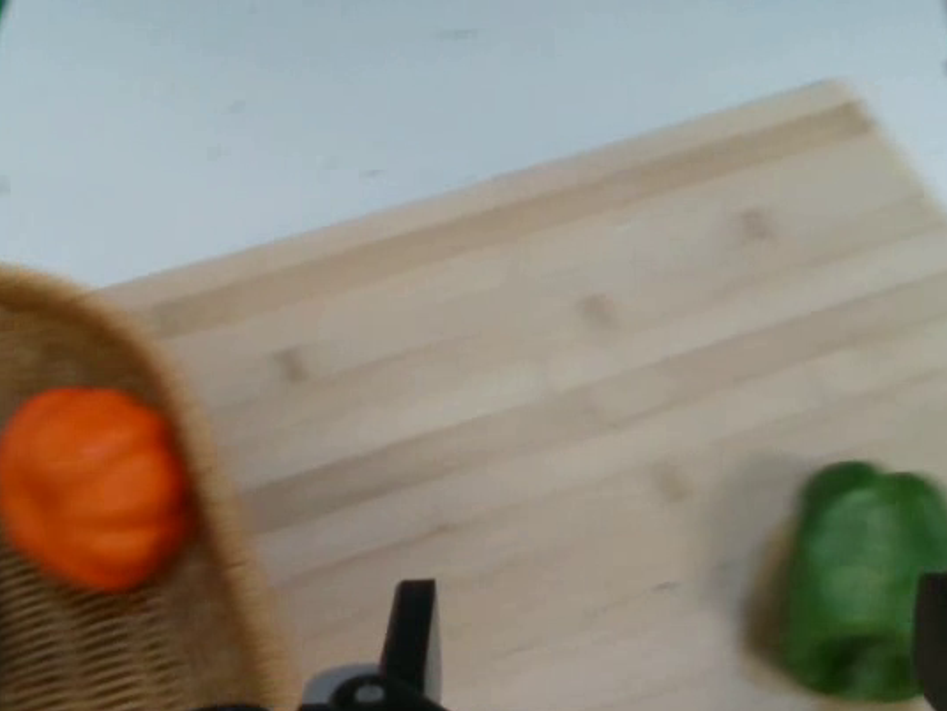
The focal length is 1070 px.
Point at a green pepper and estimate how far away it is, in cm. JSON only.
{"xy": [864, 573], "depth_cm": 39.1}
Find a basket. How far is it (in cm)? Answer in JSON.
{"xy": [75, 710], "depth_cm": 43.3}
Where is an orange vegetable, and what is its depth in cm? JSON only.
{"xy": [89, 487], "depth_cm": 40.1}
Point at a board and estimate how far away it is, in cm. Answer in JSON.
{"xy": [578, 391], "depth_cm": 50.6}
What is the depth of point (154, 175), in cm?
61.2
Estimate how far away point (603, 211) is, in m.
0.564
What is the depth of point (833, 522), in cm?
40.2
